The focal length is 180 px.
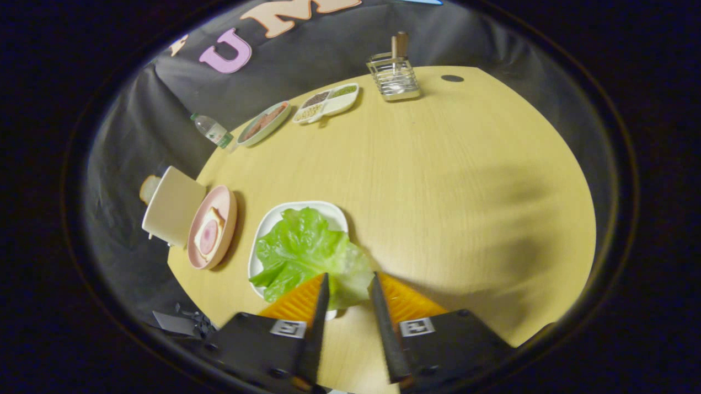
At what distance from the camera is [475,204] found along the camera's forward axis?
6.11 inches

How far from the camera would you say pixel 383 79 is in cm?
28.3

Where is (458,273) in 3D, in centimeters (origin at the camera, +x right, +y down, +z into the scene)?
(9.7, 7.8, 12.8)

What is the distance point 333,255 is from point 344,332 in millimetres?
98

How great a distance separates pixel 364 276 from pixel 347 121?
0.995 ft

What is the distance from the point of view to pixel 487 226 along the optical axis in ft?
0.45

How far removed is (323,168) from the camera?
0.27m

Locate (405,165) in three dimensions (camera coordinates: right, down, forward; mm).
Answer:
(68, -46, 215)

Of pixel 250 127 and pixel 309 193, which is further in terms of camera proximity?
pixel 250 127

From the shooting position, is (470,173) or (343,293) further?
(470,173)

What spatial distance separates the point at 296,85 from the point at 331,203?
2.201ft

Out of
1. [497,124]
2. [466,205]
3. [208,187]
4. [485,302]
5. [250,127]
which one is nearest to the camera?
[485,302]

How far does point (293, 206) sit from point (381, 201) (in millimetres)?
117

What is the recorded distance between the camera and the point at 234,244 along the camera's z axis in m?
0.26

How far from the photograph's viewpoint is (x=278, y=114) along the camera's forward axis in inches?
18.08

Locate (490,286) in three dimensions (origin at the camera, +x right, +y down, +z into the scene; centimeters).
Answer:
(12.6, 9.2, 10.6)

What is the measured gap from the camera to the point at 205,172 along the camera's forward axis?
60.2 cm

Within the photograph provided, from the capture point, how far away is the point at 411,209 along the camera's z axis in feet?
0.60

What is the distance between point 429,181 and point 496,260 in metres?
0.12

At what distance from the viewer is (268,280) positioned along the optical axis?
16.6 cm

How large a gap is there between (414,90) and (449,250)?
317 millimetres

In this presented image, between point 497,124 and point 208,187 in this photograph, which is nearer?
point 497,124

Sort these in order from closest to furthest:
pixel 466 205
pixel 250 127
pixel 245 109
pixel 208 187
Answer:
1. pixel 466 205
2. pixel 208 187
3. pixel 250 127
4. pixel 245 109
